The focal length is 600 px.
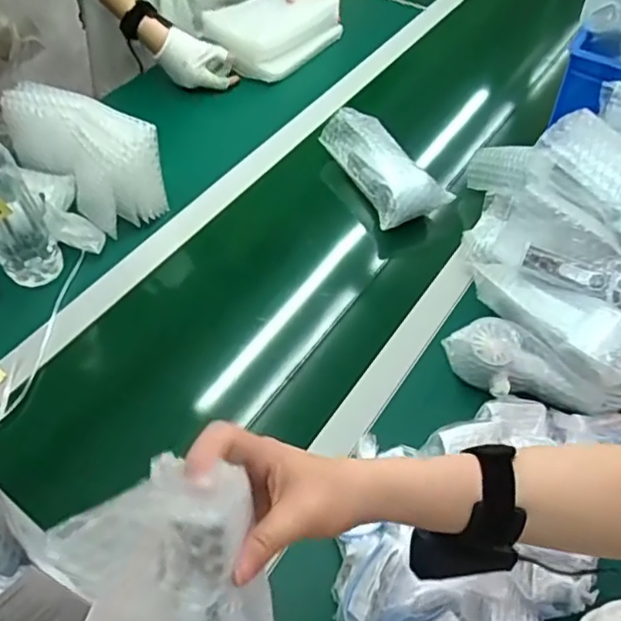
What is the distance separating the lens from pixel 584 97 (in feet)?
2.760

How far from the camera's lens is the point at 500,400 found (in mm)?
600

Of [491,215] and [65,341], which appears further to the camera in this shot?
[491,215]

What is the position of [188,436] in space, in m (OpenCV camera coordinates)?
(-0.220, 0.232, 1.113)

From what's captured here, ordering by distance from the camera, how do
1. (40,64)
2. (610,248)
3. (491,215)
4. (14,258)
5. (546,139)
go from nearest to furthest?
(610,248), (546,139), (14,258), (491,215), (40,64)

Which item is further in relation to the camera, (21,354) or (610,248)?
(21,354)

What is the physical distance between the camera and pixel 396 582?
1.542ft

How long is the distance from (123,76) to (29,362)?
0.647 m

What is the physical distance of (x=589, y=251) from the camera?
0.612m

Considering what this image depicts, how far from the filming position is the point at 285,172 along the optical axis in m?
0.962

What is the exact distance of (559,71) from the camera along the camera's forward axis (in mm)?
1343

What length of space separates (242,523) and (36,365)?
485mm

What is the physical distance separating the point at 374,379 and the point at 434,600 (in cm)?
36.2

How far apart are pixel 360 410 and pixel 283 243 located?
432mm

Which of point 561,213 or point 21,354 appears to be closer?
point 561,213

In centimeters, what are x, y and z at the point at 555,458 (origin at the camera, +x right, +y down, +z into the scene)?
(15.2, 9.2, 35.9)

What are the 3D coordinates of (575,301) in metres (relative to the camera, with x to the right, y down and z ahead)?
(0.277, -0.009, 0.609)

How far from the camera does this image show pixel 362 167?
0.844 meters

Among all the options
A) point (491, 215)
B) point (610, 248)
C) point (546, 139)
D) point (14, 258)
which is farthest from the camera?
point (491, 215)

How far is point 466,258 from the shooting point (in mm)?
753

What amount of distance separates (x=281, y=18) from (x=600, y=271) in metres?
0.777

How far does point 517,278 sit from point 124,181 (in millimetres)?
483

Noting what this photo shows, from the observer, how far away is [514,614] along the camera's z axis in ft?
1.520
